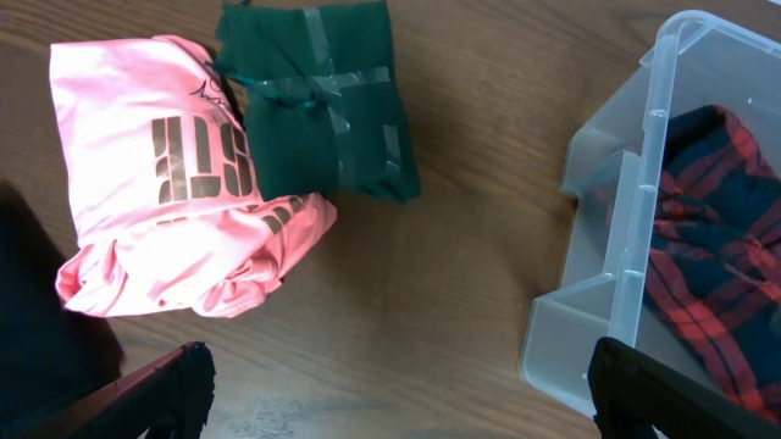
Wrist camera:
**Does the left side of the frame lie nearer to the pink garment at 190,245 than the right side does?**
Yes.

**In a per-half count of items, which half's total, left or right, does the container at 712,65 not add to?**
Left.

**Should a centred tool travel away from or towards the right side of the frame to grab the pink garment at 190,245?**
Away from.

